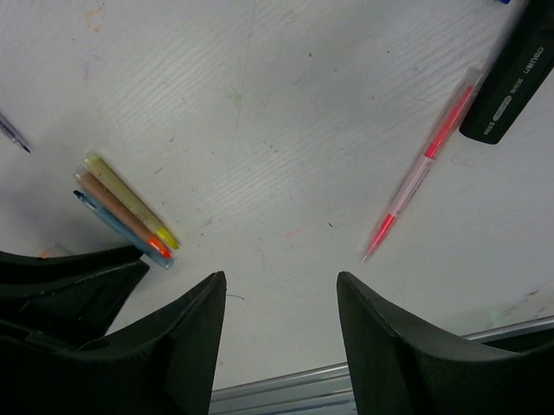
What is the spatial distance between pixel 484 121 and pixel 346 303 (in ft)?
0.452

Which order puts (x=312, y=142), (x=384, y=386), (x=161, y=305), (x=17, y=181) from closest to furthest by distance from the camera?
(x=384, y=386) < (x=312, y=142) < (x=17, y=181) < (x=161, y=305)

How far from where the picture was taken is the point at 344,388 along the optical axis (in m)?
0.384

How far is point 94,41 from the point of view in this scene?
0.219m

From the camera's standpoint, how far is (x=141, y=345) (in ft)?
0.239

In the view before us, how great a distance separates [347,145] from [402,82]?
50 mm

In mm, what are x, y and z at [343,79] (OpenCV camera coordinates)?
(35, -80, 203)

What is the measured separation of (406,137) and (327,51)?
72mm

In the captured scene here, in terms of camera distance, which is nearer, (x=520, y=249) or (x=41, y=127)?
(x=520, y=249)

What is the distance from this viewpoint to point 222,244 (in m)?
0.299

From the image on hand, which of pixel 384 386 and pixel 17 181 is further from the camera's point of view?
pixel 17 181

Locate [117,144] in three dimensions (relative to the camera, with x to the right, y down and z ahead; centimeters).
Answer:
(-12.8, -5.3, 26.1)

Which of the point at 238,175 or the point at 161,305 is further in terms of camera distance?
the point at 161,305

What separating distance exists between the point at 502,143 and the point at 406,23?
0.304 feet

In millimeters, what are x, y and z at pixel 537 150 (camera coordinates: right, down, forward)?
(154, -38, 203)

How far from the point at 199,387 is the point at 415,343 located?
0.067 m

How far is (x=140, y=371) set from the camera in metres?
0.061

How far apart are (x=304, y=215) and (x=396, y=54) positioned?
12.7cm

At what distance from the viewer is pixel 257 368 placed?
0.400 m

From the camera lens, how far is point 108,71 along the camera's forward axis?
0.750 feet

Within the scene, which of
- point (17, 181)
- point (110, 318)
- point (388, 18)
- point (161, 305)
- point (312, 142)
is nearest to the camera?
point (388, 18)

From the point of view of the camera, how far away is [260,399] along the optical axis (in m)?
0.433

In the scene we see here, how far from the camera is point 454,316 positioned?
292 mm
